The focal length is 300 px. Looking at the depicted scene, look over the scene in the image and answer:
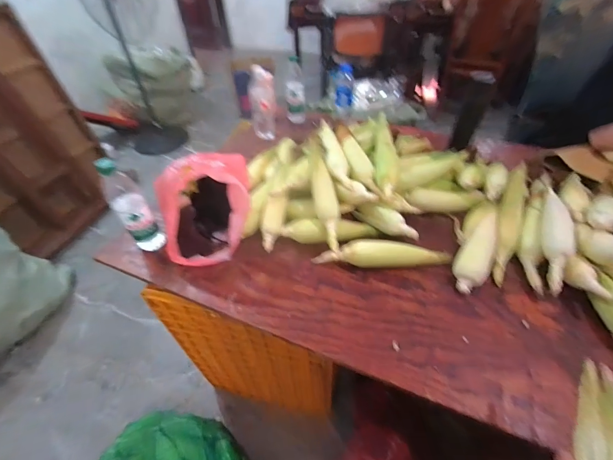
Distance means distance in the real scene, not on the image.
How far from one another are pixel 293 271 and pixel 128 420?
99.0cm

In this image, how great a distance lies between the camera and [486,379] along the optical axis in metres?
0.51

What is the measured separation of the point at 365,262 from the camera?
25.79 inches

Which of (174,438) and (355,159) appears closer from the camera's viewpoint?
(355,159)

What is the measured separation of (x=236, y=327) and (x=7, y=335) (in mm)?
1175

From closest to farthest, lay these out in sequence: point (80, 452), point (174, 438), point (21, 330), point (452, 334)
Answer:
point (452, 334), point (174, 438), point (80, 452), point (21, 330)

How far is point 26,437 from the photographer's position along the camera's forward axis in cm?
108.5

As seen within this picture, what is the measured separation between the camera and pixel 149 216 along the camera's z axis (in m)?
0.69

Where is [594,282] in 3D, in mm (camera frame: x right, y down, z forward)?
(555, 101, 575)

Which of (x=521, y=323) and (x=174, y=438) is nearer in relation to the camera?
(x=521, y=323)

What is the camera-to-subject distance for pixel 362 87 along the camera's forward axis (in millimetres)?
1477

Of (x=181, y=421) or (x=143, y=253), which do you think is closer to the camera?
(x=143, y=253)

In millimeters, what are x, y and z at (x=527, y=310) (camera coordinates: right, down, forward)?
(437, 158, 591)

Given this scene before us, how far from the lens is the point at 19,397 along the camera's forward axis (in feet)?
3.86

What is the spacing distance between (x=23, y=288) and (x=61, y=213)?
0.74m

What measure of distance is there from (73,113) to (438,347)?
2331mm

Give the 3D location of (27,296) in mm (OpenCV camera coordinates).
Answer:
(-1165, 278, 1278)

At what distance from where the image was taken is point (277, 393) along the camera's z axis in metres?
1.05

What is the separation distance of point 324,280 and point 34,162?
192.8 cm

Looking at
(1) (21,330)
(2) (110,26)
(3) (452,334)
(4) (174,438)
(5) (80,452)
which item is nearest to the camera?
(3) (452,334)

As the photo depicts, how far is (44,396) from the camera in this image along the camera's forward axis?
46.50 inches

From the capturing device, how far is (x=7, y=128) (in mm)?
1579

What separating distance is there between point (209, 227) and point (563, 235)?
2.726 feet
